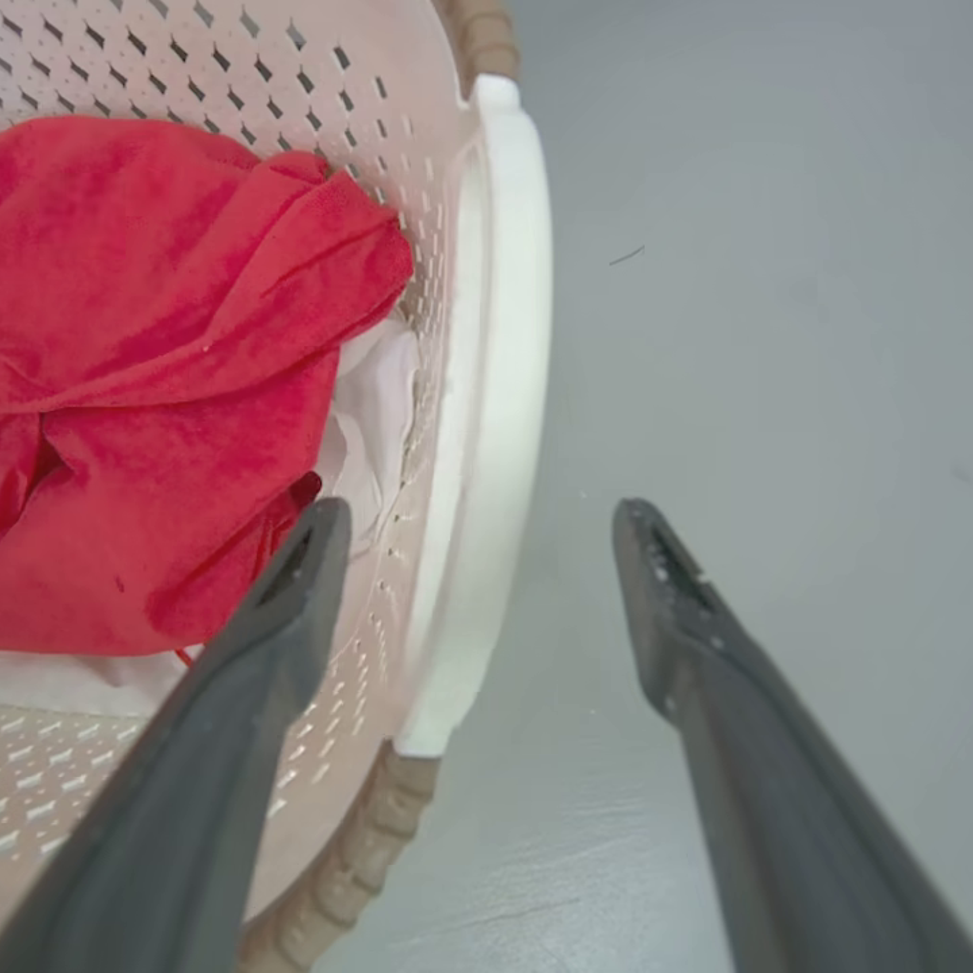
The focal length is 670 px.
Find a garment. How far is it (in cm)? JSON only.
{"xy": [77, 306], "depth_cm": 20.8}
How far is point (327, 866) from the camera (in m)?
0.115
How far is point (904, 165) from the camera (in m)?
0.296
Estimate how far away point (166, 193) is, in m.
0.215
